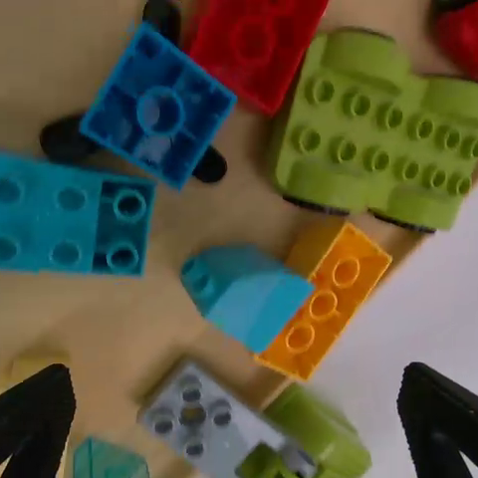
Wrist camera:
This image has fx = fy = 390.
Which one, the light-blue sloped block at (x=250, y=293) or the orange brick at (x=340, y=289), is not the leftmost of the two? The orange brick
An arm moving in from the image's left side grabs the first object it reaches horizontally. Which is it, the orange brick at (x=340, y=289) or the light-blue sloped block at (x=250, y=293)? The light-blue sloped block
